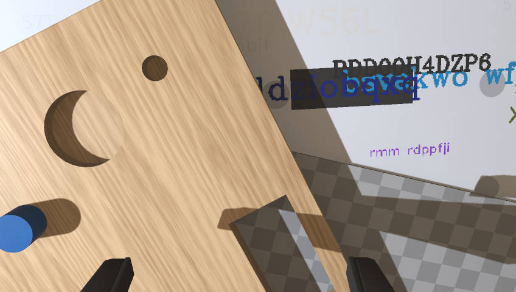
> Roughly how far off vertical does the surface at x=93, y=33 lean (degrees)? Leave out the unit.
90
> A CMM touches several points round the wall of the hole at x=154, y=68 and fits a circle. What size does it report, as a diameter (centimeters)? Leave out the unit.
1
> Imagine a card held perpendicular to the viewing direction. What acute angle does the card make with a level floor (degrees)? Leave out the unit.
11
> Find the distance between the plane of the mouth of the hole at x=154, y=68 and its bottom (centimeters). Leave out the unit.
1
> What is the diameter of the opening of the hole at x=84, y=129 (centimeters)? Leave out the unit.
3
